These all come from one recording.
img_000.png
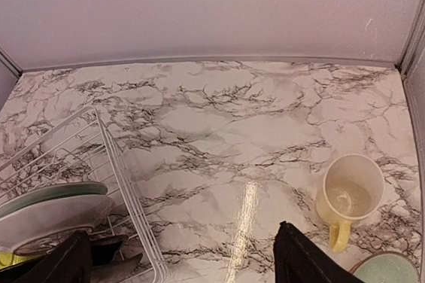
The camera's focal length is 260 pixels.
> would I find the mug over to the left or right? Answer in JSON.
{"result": "right"}
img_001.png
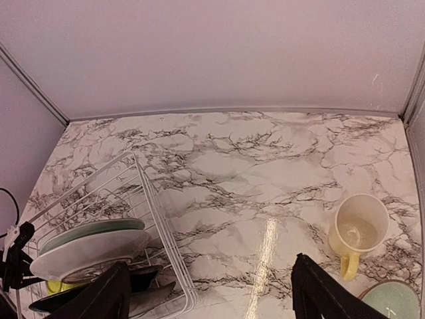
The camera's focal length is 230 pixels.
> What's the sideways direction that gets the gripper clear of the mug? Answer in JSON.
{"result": "left"}
